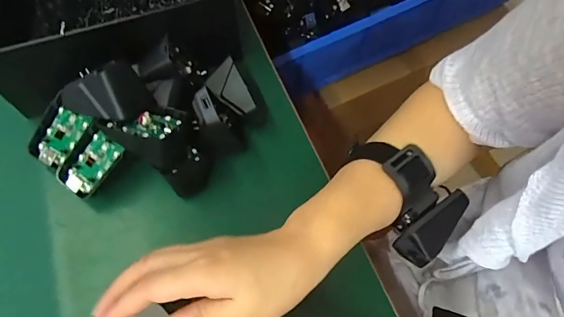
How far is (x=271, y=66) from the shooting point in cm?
41.3

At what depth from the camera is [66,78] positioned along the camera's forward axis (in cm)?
33.7

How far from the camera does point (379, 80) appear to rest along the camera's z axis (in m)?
0.762

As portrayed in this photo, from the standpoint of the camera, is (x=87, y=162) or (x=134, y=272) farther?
(x=87, y=162)

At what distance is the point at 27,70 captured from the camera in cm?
32.1

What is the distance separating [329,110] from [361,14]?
0.192 meters

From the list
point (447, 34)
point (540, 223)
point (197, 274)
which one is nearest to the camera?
point (540, 223)

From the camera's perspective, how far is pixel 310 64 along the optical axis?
2.231ft

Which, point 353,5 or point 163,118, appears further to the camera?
point 353,5

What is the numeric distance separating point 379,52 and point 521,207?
62.2 centimetres

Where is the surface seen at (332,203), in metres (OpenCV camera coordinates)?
(0.036, 0.032, 0.265)

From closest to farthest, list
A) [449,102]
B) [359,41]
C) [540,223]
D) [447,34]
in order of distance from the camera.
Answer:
[540,223] → [449,102] → [359,41] → [447,34]

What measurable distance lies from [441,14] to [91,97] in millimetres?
697

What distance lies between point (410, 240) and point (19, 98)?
1.200 feet

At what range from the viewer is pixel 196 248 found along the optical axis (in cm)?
25.9

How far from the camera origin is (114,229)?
32.6cm

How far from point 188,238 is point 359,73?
57.8cm

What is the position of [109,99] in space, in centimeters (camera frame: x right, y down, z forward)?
(-13.6, -4.6, 29.5)

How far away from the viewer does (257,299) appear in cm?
23.5

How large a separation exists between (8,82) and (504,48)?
1.280ft

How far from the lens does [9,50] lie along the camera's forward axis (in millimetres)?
302

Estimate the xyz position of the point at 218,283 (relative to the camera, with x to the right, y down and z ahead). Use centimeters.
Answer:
(-4.0, 7.9, 23.4)
